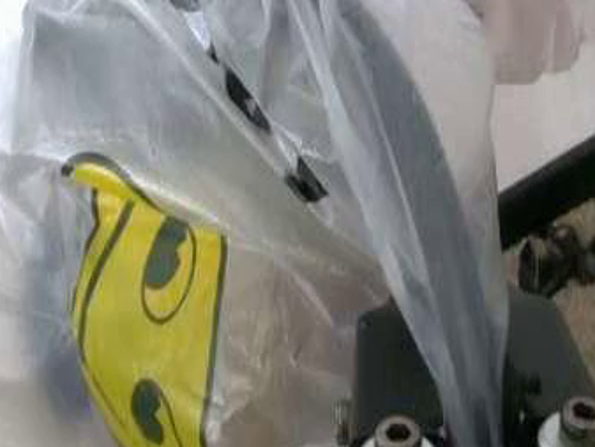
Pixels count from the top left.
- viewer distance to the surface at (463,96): 4.3 inches
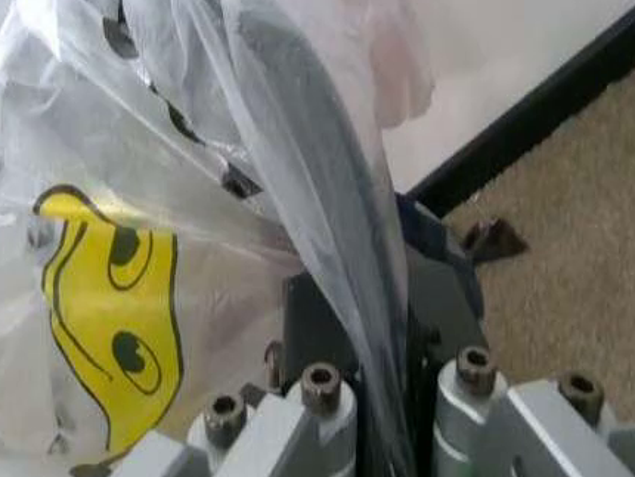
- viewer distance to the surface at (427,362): 3.7 inches
